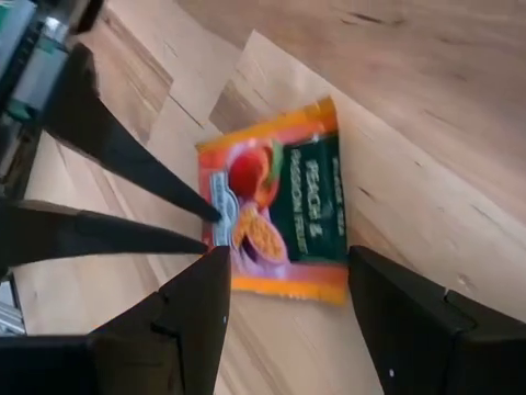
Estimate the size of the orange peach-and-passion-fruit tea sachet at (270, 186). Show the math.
Real size ≈ 6.3 cm
Edge pixels: (266, 123), (278, 295)
Size in pixels = √((278 - 266)² + (295 - 123)²) = 172 px
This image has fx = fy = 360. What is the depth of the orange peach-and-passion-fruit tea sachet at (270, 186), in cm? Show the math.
Depth = focal length × real size / size in pixels = 360 × 6.3 / 172 = 13.2 cm
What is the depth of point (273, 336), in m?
0.128
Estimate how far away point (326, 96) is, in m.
0.118
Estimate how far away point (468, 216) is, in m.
0.088
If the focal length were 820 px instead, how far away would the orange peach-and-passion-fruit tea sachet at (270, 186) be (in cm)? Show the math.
Depth = focal length × real size / size in pixels = 820 × 6.3 / 172 = 30.0 cm
